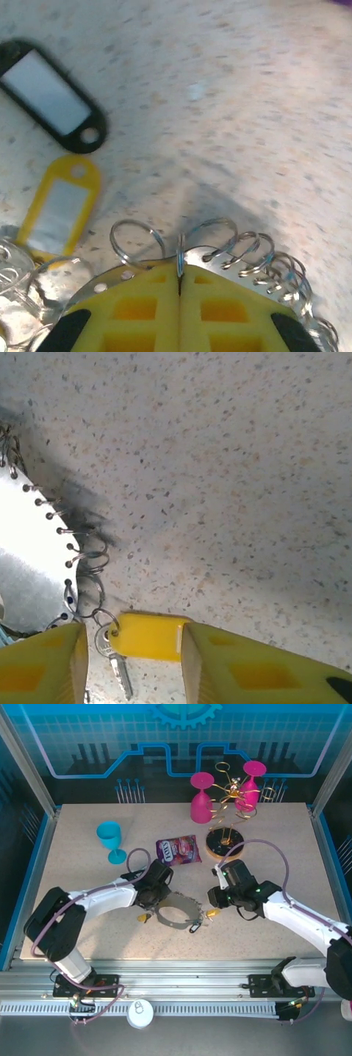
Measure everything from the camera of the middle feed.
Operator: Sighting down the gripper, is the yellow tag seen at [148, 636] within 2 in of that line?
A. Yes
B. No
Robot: B.
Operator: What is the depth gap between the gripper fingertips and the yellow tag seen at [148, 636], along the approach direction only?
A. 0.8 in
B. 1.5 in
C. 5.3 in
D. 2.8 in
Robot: D.
